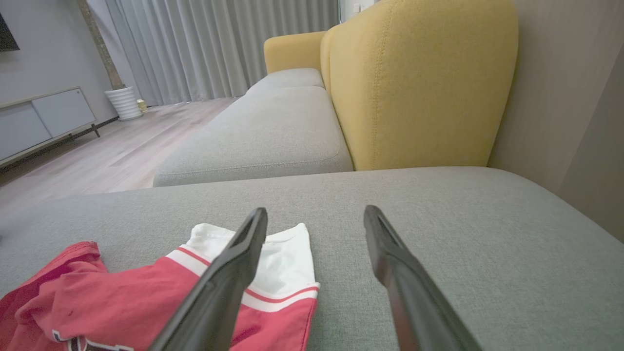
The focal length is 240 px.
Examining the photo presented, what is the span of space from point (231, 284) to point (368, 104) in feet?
1.728

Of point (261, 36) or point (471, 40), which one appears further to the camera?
point (261, 36)

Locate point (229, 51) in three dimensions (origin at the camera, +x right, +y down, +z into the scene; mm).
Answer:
(-1154, -1990, 3298)

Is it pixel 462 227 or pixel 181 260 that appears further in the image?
pixel 462 227

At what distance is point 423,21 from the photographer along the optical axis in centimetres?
42.1

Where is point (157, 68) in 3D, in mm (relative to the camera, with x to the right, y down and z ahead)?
(-2242, -1836, 3394)

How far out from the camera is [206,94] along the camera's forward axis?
3.599 metres

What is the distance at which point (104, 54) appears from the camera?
2.655 m

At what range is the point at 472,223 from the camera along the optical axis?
0.304 m

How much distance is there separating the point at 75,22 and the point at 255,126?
11.447ft

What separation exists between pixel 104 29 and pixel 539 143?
4497 mm

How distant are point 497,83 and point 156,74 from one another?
4272 mm

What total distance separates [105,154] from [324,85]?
184.8 cm

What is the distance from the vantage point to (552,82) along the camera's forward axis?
1.342 ft

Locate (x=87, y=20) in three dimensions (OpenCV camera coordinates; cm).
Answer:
(-247.0, -191.9, 247.2)

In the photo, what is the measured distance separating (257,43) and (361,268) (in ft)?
12.472

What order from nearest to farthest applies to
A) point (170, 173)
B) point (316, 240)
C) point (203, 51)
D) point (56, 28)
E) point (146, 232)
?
point (316, 240) < point (146, 232) < point (170, 173) < point (56, 28) < point (203, 51)

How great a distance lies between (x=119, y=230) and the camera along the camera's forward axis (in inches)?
13.91

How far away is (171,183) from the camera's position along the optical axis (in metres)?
0.634

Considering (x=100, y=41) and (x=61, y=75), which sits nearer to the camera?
(x=61, y=75)

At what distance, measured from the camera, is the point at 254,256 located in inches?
3.43

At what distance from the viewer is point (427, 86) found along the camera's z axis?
469 mm

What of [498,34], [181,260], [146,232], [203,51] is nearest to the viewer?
[181,260]
